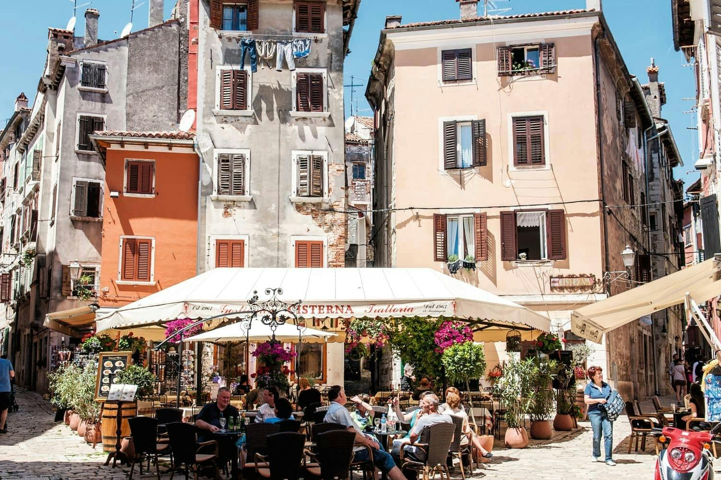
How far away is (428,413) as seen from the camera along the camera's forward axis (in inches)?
441

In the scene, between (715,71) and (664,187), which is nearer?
(715,71)

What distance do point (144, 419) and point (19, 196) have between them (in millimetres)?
32705

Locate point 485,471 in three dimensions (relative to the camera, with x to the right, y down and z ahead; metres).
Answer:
(1.80, 3.34, 12.45)

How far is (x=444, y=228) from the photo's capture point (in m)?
26.8

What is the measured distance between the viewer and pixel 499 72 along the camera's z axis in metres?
27.3

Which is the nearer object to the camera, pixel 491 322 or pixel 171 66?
pixel 491 322

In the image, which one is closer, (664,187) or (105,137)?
(105,137)

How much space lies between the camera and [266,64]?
2979cm

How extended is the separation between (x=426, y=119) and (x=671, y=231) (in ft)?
77.2

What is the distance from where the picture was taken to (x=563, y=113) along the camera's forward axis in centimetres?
2688

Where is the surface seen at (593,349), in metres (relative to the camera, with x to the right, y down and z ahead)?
(6.69, 3.14, 24.98)

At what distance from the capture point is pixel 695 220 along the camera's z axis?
4330 centimetres

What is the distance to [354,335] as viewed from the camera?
17.4m

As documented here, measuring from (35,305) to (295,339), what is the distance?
19379 millimetres

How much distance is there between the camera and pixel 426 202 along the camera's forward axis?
88.9 ft

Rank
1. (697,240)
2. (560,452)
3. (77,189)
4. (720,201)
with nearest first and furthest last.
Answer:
(560,452), (720,201), (77,189), (697,240)

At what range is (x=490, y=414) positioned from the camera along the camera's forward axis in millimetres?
15148

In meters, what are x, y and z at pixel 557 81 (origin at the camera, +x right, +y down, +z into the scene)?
(6.09, -4.89, 27.08)

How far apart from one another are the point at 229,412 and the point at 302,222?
17238mm

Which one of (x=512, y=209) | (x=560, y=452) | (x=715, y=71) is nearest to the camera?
(x=715, y=71)

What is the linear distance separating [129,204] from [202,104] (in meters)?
4.20

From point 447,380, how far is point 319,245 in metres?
14.5
